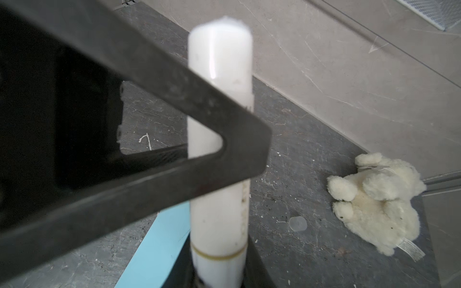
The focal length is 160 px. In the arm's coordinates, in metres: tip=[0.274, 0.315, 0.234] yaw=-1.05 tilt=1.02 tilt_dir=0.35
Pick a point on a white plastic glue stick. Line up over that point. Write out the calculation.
White plastic glue stick: pixel (221, 39)
Where the gripper would land: (218, 236)
Gap right in the picture: about -0.020 m
Gap up in the picture: about 0.047 m
Picture right, in the arm's axes = (cos(yaw), sin(yaw)) = (cos(-1.05), sin(-1.05)) = (0.498, -0.867)
Picture up, in the arm's axes = (-sin(yaw), cos(yaw)) = (0.867, 0.498)
Move = gap right * picture right + gap up * picture up = -0.020 * (0.498, -0.867) + 0.047 * (0.867, 0.498) = (0.031, 0.041) m
Target = tip + move = (0.274, 0.315) + (0.031, 0.041) = (0.305, 0.356) m
Distance to move = sqrt(0.031^2 + 0.041^2) = 0.051 m
Lined up before the move (within 0.02 m)? 0.051 >= 0.02, so no
